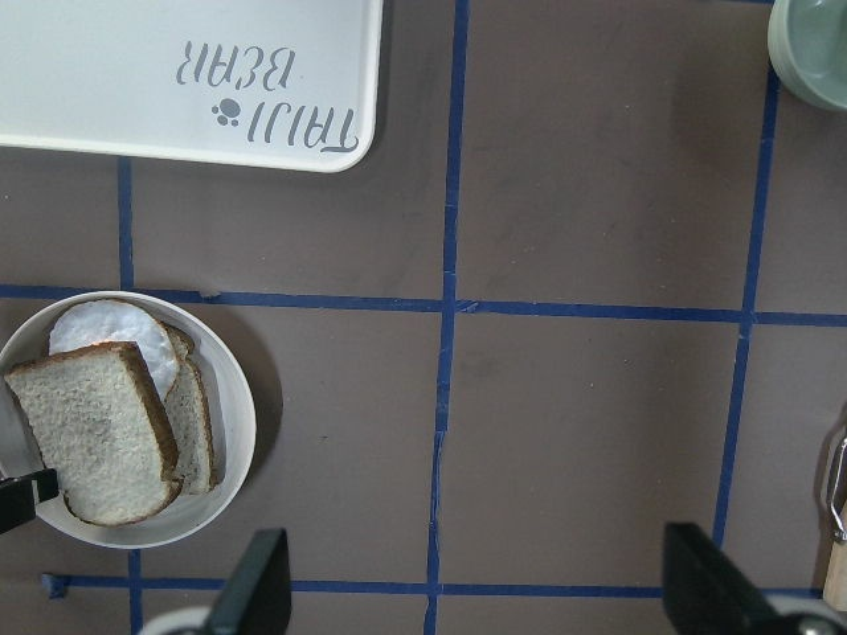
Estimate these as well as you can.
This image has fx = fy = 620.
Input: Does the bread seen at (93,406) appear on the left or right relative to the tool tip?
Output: I'd say left.
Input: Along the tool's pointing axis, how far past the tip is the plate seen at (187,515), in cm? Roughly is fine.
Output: I'd say 32 cm.
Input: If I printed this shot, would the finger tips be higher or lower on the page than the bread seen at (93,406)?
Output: The finger tips are lower in the shot.
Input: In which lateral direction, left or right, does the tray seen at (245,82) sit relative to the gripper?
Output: That's left.
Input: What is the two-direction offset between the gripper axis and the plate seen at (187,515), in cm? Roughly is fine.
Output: You'd move 20 cm left and 14 cm down.
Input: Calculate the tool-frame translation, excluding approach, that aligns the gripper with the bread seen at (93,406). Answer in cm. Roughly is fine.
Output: Go 25 cm left and 4 cm down.
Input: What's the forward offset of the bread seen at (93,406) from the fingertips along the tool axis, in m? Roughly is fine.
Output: Looks like 0.27 m.
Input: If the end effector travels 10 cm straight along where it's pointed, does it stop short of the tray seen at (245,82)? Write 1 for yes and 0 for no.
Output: 1
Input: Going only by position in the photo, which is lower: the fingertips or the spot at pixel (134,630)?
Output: In the photo, the spot at pixel (134,630) appears lower than the fingertips.
